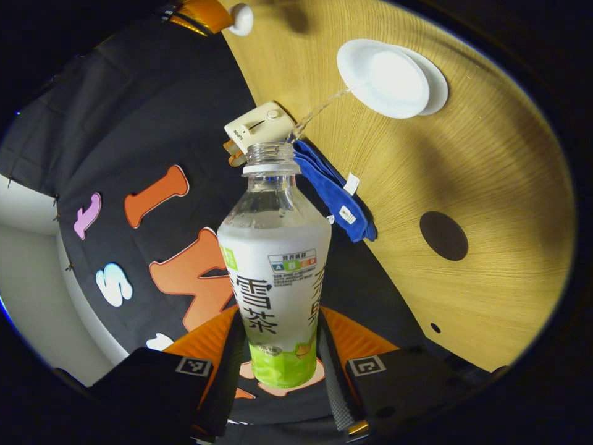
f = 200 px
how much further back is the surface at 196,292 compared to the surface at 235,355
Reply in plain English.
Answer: Compared with the surface at 235,355, the surface at 196,292 is farther from the lens by 0.442 meters.
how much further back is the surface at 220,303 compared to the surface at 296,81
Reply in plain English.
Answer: Compared with the surface at 296,81, the surface at 220,303 is farther from the lens by 0.231 meters.
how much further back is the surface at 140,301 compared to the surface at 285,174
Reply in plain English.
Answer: Compared with the surface at 285,174, the surface at 140,301 is farther from the lens by 0.444 meters.
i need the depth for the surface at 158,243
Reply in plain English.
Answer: The depth of the surface at 158,243 is 0.547 meters.
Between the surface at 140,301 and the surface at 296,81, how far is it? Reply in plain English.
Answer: The surface at 296,81 and the surface at 140,301 sit about 0.927 meters from each other.
